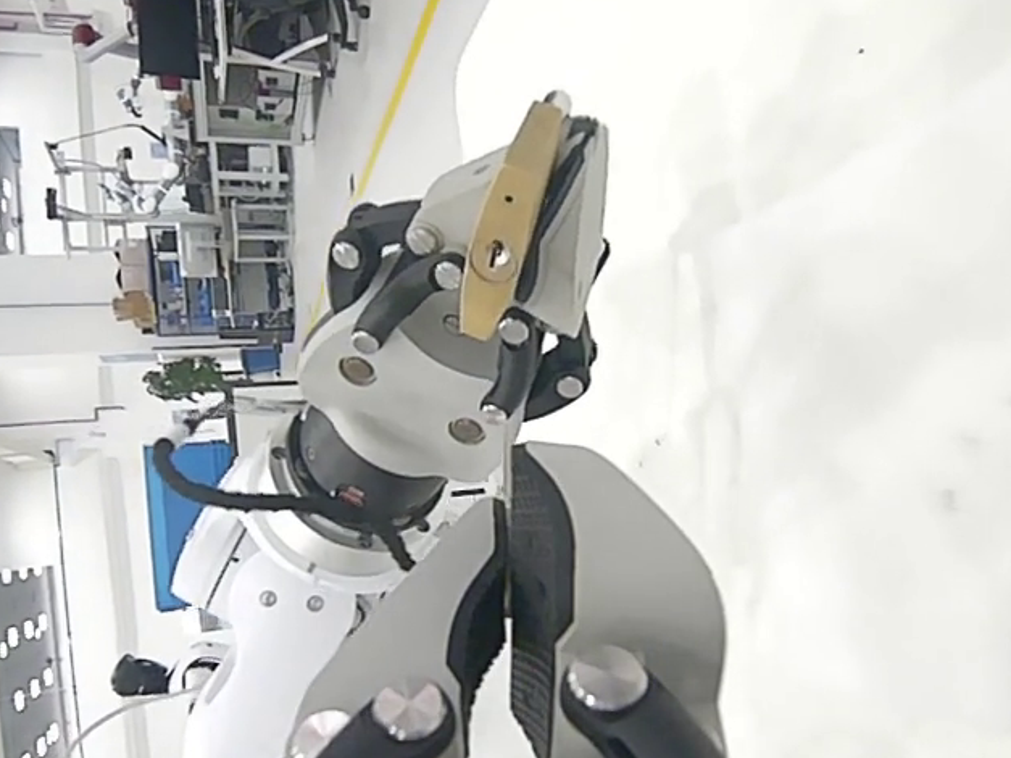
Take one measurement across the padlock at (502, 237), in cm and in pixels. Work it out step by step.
Actual span ≈ 5.8 cm
Edges: (471, 337), (545, 99)
Span in pixels = √((545 - 471)² + (337 - 99)²) = 249 px
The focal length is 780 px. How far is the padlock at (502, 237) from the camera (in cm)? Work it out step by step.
Depth = focal length · actual span / span in pixels = 780 · 5.8 / 249 = 18.2 cm
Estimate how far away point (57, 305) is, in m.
4.516
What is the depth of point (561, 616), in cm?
9.8
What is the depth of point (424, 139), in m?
3.061
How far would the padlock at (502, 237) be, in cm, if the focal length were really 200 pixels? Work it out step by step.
Depth = focal length · actual span / span in pixels = 200 · 5.8 / 249 = 4.7 cm
